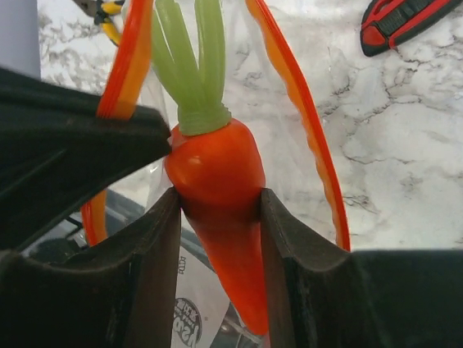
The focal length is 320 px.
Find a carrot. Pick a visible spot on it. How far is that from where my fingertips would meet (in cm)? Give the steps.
Where the fingertips would meet: at (223, 195), depth: about 14.9 cm
Carrot: at (213, 165), depth: about 12.5 cm
Ahead = object depth - fingertip depth = 12.5 - 14.9 = -2.4 cm
Right of the fingertips: about -0.3 cm
Down from the fingertips: about -1.5 cm
Straight-line distance = sqrt(ahead^2 + right^2 + down^2) = sqrt((-2.4)^2 + (-0.3)^2 + (-1.5)^2) = 2.8 cm
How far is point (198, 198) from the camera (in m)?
0.130
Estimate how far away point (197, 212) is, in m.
0.135
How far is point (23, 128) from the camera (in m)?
0.091
